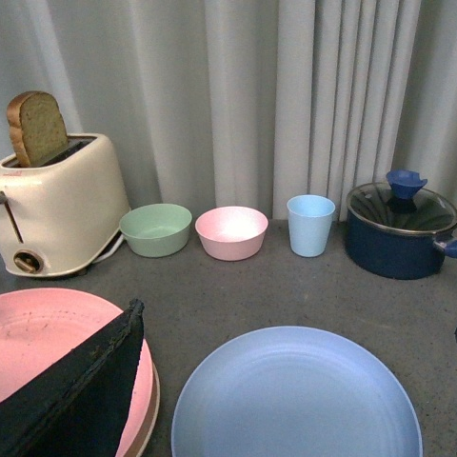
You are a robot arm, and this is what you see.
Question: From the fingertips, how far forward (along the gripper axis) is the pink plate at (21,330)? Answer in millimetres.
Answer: ~237 millimetres

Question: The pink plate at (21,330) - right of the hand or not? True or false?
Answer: false

